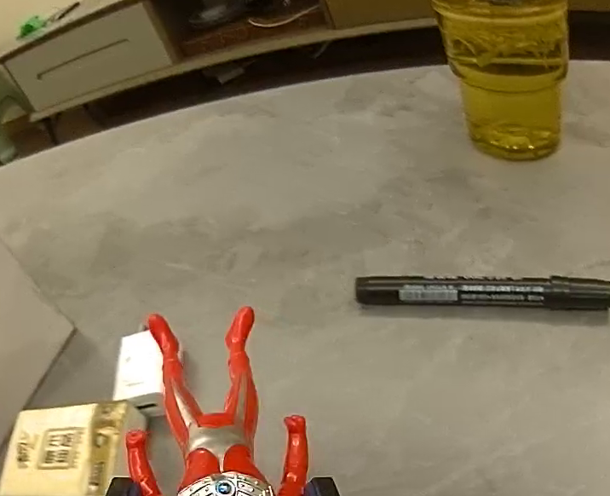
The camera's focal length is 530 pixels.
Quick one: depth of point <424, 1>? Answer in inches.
50.4
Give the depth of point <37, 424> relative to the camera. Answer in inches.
9.4
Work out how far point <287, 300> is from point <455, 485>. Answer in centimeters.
14.0
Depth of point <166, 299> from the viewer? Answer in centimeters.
32.2
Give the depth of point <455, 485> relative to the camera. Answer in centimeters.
19.3
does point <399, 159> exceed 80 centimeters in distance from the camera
no
